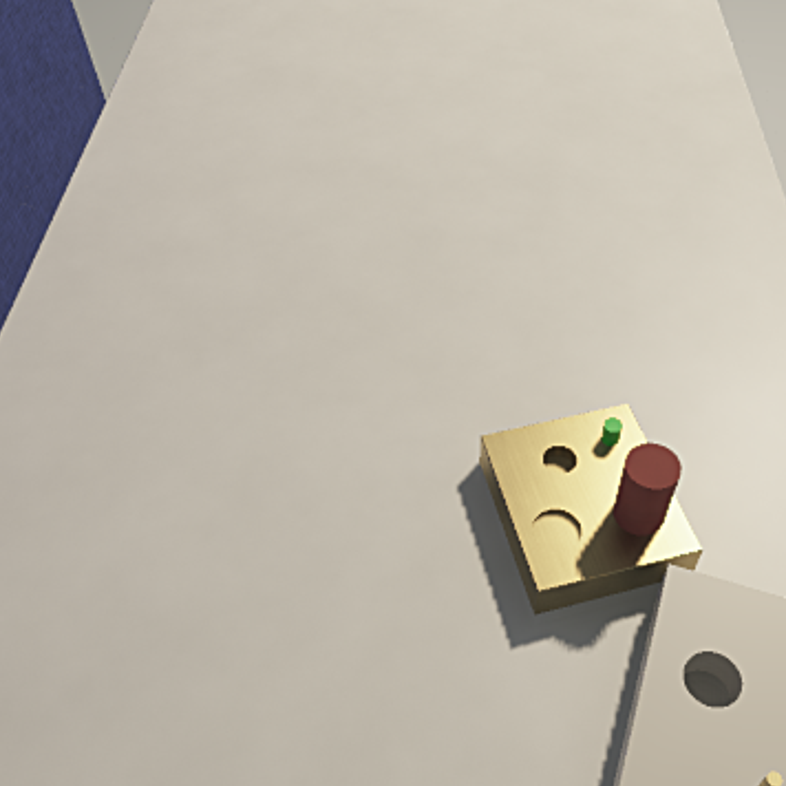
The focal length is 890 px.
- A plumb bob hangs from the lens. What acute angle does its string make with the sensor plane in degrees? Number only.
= 49
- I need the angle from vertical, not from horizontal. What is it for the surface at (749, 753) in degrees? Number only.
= 90
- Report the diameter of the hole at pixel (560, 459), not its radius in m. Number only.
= 0.018
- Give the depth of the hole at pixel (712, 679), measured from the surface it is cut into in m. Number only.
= 0.021
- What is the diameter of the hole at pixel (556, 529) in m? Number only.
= 0.025
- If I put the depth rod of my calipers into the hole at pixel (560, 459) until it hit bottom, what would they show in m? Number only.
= 0.009
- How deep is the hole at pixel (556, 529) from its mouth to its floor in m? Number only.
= 0.003
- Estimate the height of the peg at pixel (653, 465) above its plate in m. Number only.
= 0.041
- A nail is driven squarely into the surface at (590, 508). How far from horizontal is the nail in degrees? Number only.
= 90
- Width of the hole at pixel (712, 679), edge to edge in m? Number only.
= 0.026
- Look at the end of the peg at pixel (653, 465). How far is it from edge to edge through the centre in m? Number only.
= 0.026
